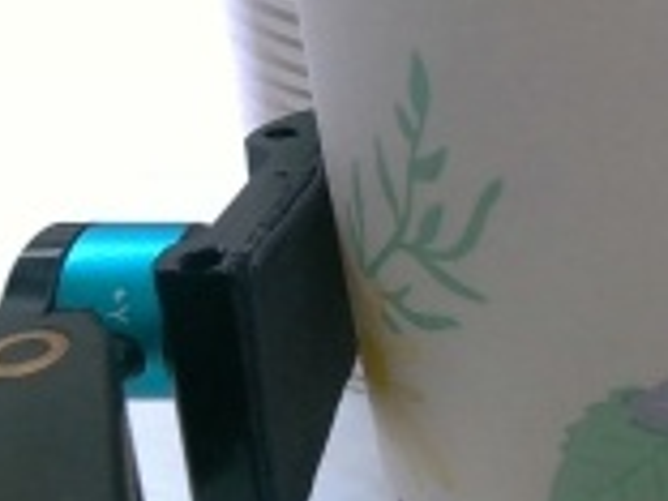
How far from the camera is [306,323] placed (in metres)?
0.083

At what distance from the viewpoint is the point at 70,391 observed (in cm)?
6.7

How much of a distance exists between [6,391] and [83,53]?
34.0cm

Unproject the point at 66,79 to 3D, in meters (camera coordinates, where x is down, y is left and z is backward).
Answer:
(-0.065, 0.096, -0.372)

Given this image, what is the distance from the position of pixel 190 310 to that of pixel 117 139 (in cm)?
27.1

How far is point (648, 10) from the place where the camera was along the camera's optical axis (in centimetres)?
5.8

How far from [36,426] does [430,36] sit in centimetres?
3.6

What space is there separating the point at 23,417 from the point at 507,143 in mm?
36

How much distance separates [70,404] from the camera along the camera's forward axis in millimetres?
66

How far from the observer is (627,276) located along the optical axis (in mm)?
65

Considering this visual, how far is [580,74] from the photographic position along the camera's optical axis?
0.199ft

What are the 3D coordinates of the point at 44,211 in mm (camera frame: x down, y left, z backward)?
(-13, 84, -306)

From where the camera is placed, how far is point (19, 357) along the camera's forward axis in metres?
0.071

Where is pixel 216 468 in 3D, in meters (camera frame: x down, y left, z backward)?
(0.017, 0.008, -0.078)

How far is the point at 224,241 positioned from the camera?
77mm

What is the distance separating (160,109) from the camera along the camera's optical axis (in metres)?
0.349
